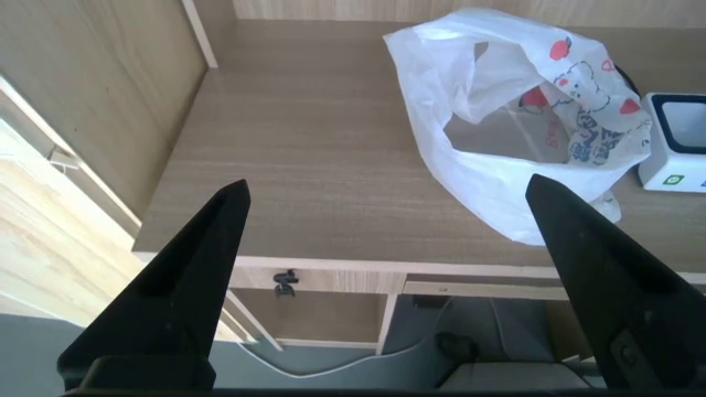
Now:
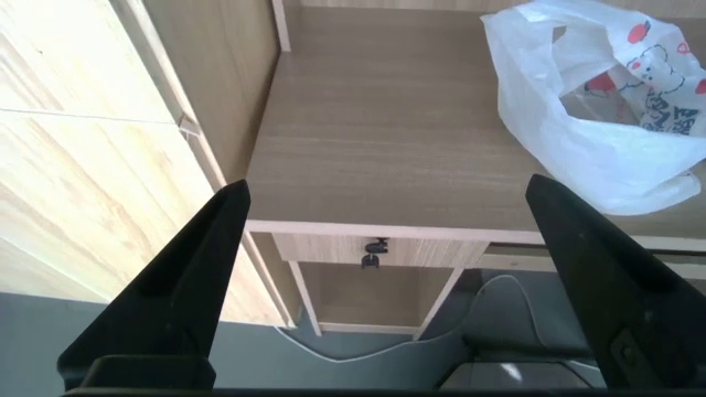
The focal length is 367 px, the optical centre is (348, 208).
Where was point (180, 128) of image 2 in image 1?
[51, 161]
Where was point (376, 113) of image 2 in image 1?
[295, 133]
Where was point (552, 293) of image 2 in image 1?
[520, 306]
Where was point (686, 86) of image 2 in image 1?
[612, 105]
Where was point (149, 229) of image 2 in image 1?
[68, 255]
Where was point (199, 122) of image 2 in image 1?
[77, 154]
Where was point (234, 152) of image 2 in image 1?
[140, 178]
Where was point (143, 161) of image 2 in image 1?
[30, 192]
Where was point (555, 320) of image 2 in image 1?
[522, 333]
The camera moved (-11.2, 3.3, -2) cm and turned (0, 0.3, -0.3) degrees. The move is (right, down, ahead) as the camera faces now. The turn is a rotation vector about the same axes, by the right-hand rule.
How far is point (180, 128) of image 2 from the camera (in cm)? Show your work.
Same point in image 1: (51, 161)
Lens distortion: small
With the camera's turn undone = (51, 161) rotated by (0, -0.3, 0.3) degrees = (48, 159)
Disparity in x = 48 − 180 = -132 px
Pixels from centre = 48 − 348 = -300 px
Depth = (focal length × move right − pixels from centre × move ahead) / disparity = (367 × (-11.2) − (-300) × (-2)) / (-132) = (-4110.4 − 600) / (-132) = -4710.4 / (-132) = 35.7 cm
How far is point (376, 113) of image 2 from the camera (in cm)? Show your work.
Same point in image 1: (295, 133)
Lens distortion: small
With the camera's turn undone = (295, 133) rotated by (0, -0.3, 0.3) degrees = (293, 133)
Disparity in x = 293 − 376 = -83 px
Pixels from centre = 293 − 348 = -55 px
Depth = (focal length × move right − pixels from centre × move ahead) / disparity = (367 × (-11.2) − (-55) × (-2)) / (-83) = (-4110.4 − 110) / (-83) = -4220.4 / (-83) = 50.8 cm
